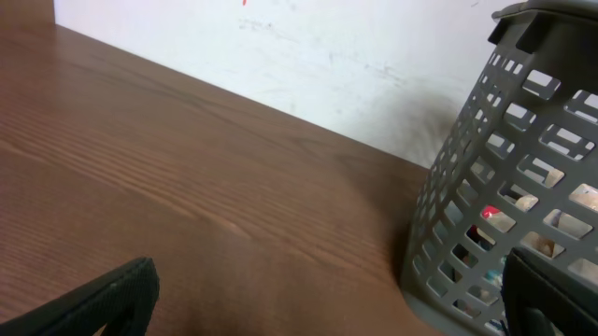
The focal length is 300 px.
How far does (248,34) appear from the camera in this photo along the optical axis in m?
0.55

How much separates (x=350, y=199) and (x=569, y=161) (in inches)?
10.67

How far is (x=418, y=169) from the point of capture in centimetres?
61.5

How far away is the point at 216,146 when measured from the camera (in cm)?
43.3

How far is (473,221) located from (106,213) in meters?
0.32

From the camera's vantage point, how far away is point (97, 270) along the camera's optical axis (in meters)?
0.24

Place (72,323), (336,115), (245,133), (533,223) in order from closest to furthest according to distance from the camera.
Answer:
(72,323) → (533,223) → (245,133) → (336,115)

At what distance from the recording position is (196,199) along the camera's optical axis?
1.103 ft

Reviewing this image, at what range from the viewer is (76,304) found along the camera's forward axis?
65mm

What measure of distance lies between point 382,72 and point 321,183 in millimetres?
249

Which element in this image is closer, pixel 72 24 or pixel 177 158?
pixel 177 158

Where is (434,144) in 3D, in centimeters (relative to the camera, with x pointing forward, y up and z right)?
(60.8, 4.9, 26.6)

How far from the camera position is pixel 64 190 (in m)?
0.28

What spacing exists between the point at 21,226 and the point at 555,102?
1.314 feet

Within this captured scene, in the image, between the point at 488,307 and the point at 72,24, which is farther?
the point at 72,24

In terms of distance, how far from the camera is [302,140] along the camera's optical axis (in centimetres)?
53.9

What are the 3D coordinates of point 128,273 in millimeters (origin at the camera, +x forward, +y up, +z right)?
(82, -28, -47)

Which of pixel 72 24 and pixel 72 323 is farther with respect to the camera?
pixel 72 24

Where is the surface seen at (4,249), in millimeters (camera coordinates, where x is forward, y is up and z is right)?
(226, -61, -223)

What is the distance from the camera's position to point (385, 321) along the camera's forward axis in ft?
0.95

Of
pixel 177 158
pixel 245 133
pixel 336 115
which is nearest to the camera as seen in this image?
pixel 177 158

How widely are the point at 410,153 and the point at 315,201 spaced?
0.31 meters

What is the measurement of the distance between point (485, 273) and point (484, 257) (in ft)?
0.04
